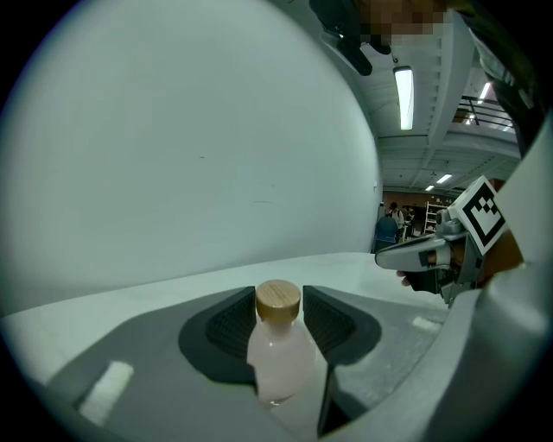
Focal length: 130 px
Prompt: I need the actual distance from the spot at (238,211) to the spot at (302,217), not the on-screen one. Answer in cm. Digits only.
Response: 26.3

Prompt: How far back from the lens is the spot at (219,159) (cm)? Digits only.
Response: 25.5

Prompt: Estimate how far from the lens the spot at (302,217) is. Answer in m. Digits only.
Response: 0.487

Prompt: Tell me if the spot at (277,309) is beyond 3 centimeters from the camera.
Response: yes

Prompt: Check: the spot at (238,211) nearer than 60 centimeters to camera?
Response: yes

